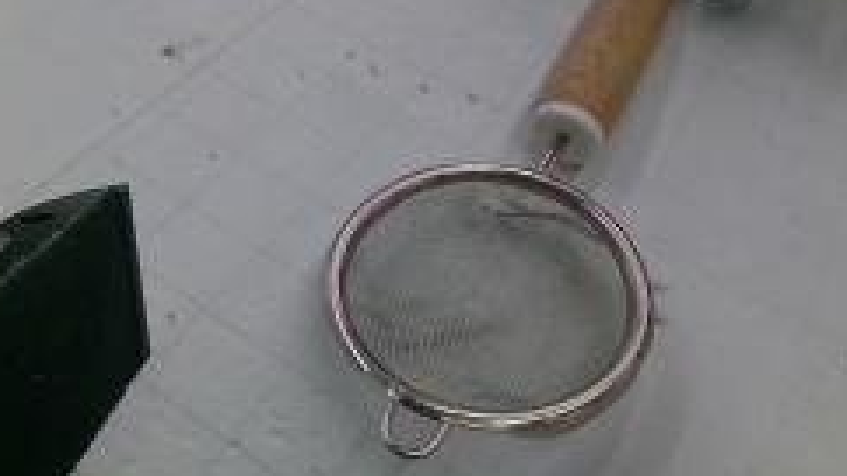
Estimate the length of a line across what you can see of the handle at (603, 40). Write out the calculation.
Real size ≈ 2.1 cm
Edges: (580, 29), (646, 62)
Size in pixels = √((646 - 580)² + (62 - 29)²) = 74 px
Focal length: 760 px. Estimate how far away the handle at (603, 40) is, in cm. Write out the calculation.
Depth = focal length · real size / size in pixels = 760 · 2.1 / 74 = 21.6 cm
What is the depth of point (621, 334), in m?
0.177
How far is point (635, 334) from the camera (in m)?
0.160
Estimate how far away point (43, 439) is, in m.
0.074
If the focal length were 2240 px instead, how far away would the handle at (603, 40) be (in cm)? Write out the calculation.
Depth = focal length · real size / size in pixels = 2240 · 2.1 / 74 = 63.6 cm
